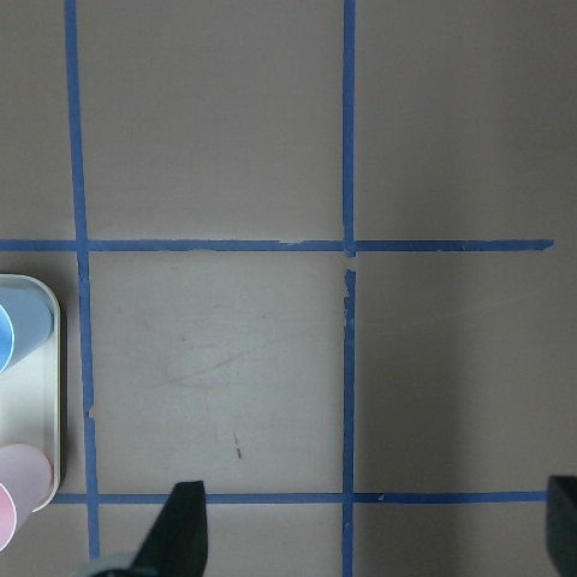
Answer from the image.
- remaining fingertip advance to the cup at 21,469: 0.298 metres.
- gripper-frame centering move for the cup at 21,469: 0.278 metres to the left / 0.130 metres down.
